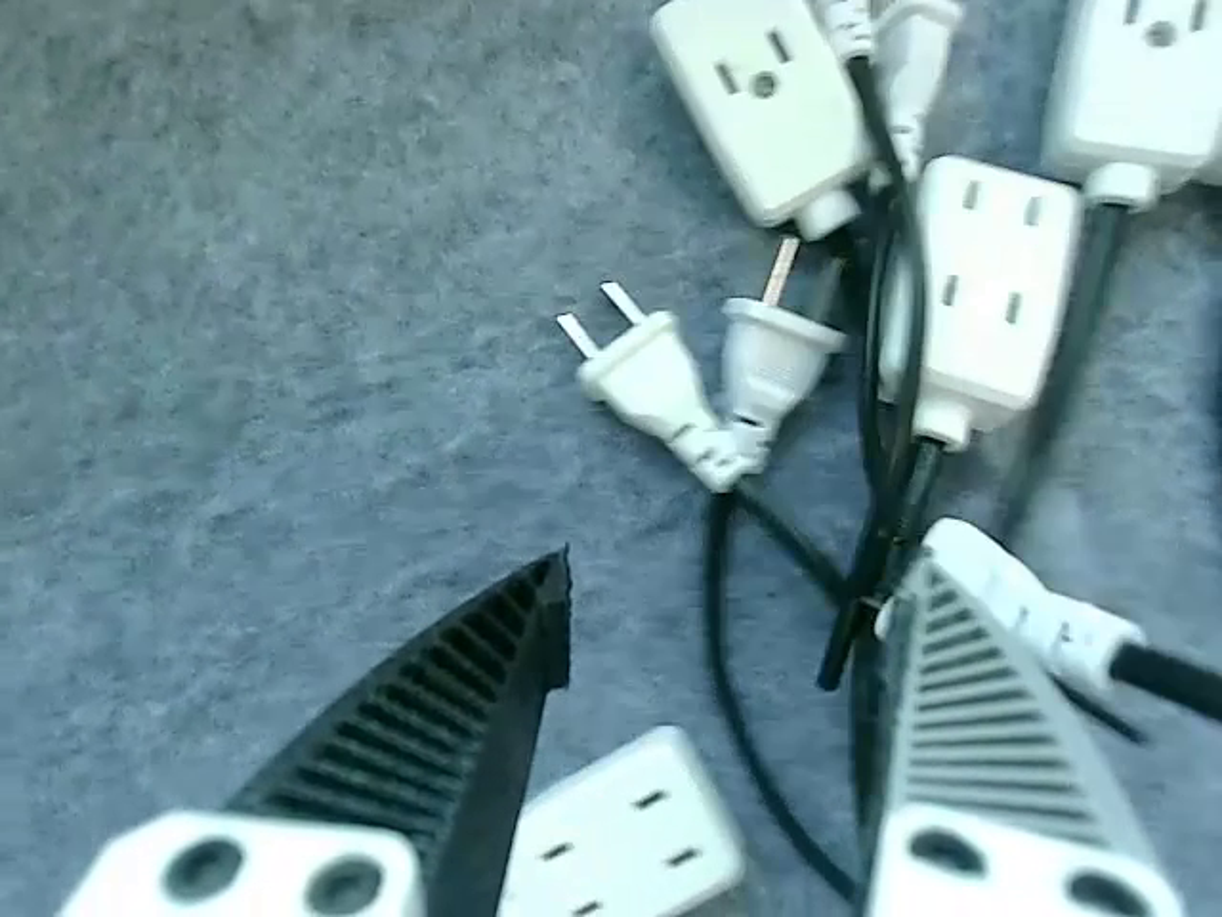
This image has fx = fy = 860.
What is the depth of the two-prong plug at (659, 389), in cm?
18.0
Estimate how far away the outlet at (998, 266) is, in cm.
16.8
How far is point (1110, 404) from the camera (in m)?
0.180
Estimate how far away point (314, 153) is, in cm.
21.2
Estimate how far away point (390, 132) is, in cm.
21.0
